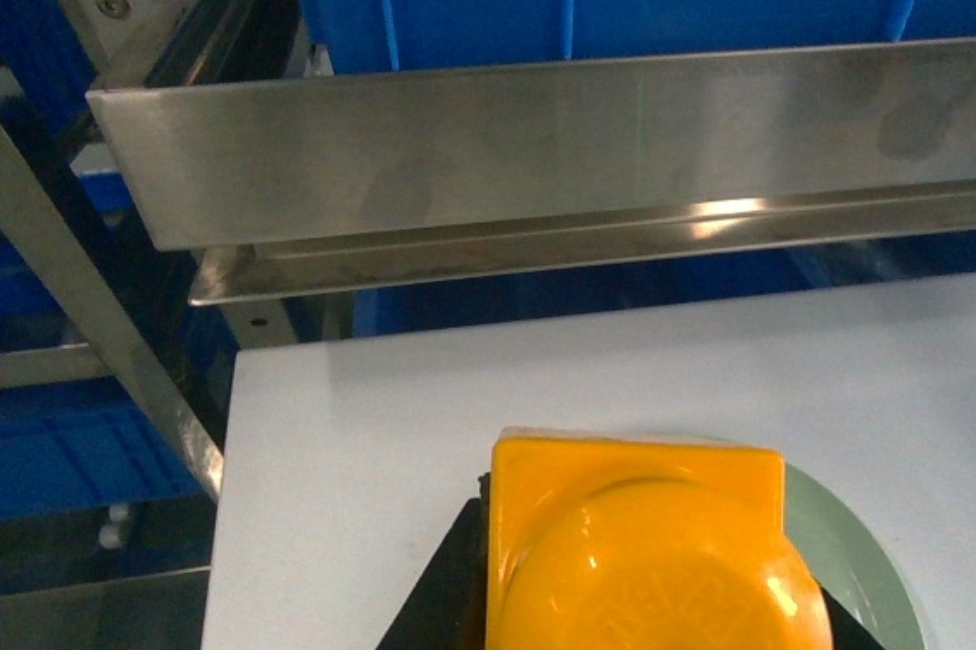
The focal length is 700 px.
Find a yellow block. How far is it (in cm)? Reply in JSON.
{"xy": [659, 638], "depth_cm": 6.3}
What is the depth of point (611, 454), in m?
0.074
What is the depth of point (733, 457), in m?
0.074
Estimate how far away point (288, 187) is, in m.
0.287
